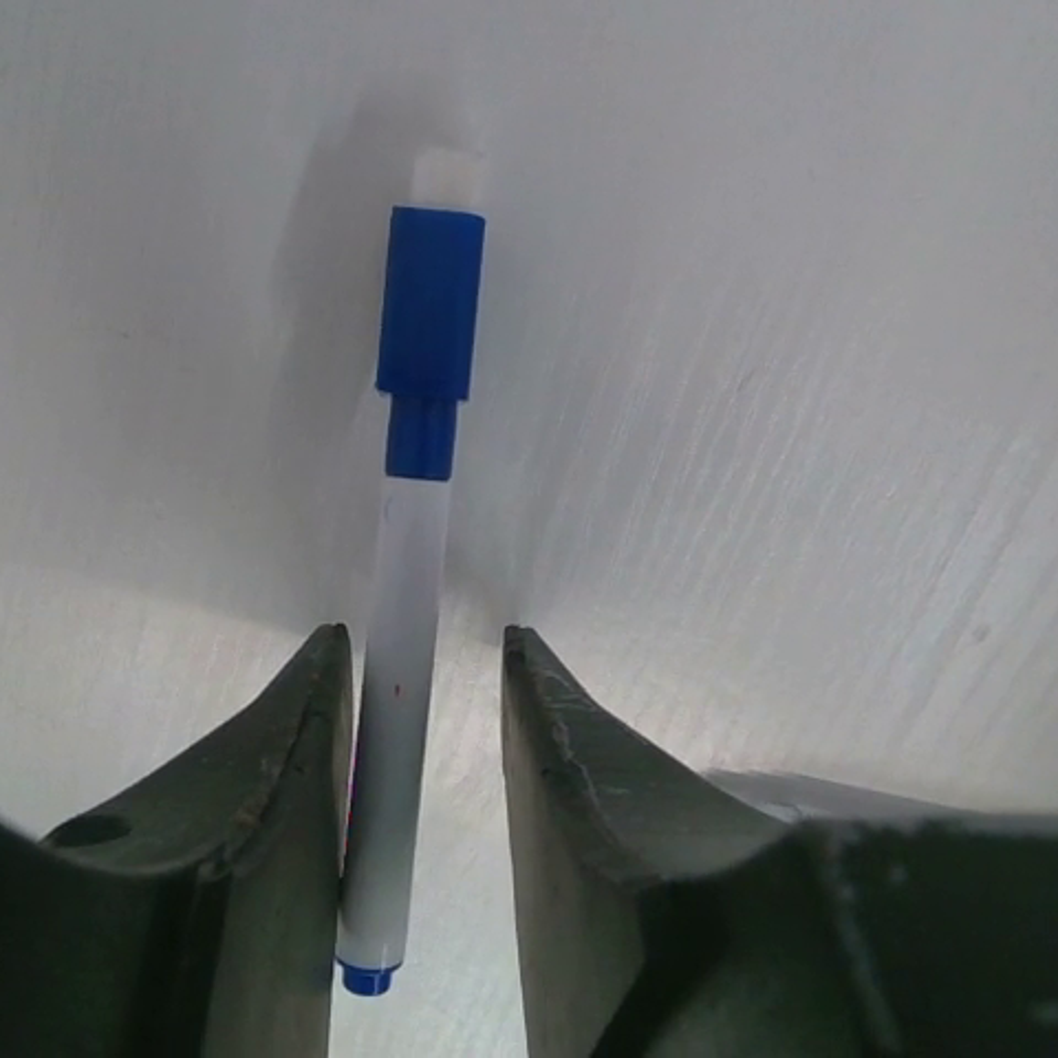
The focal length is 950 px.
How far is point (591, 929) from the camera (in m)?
0.061
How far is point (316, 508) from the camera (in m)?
0.145
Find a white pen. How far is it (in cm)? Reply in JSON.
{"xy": [435, 236], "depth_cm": 12.4}
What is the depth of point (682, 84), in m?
0.125
